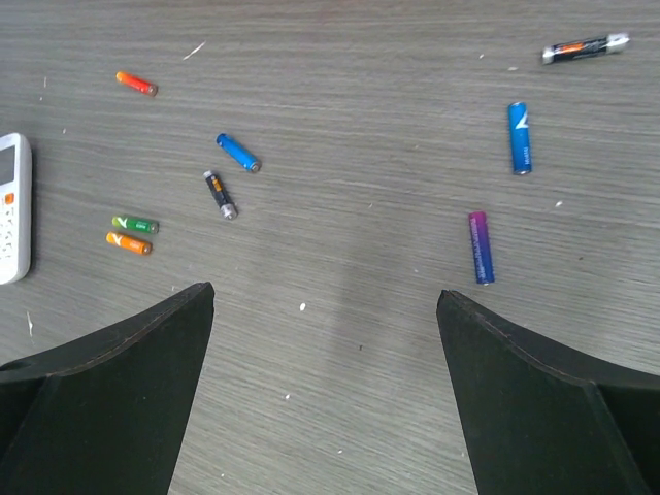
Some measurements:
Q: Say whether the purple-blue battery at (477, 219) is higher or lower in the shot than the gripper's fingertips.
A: Higher.
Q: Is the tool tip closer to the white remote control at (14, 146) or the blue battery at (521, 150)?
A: The blue battery.
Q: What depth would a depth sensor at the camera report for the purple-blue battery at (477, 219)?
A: 9.4in.
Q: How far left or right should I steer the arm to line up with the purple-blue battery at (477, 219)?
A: 3.5in right.
